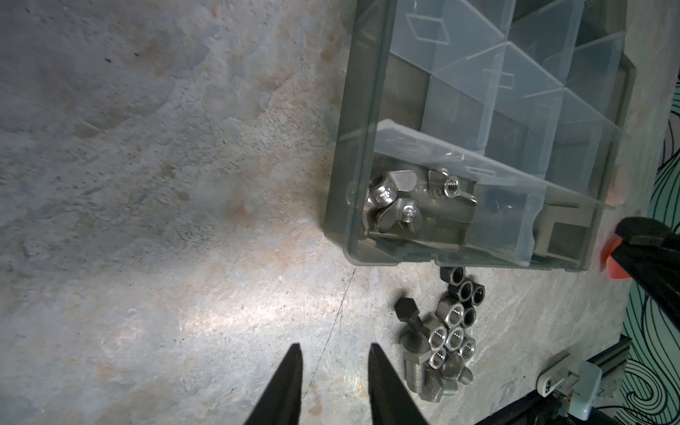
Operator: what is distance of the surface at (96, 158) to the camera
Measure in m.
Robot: 0.112
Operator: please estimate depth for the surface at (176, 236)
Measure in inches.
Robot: 5.1
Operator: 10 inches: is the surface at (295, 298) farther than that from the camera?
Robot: Nope
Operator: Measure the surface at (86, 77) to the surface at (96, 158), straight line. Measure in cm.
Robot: 3.3
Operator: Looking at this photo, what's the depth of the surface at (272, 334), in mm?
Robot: 162
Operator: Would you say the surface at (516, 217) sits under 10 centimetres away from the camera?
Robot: Nope
